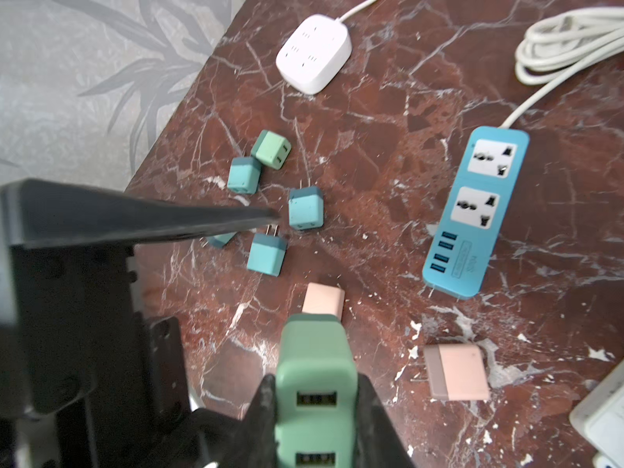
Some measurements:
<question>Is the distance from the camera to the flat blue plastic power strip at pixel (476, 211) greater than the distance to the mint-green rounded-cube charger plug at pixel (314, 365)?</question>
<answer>Yes</answer>
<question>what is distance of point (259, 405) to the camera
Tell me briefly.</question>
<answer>By my estimate, point (259, 405) is 3in from the camera.</answer>
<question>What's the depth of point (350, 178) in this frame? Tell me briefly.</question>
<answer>The distance from the camera to point (350, 178) is 14in.</answer>
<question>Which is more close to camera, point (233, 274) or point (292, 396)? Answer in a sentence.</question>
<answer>Looking at point (233, 274) and point (292, 396), what sits nearer the lens is point (292, 396).</answer>
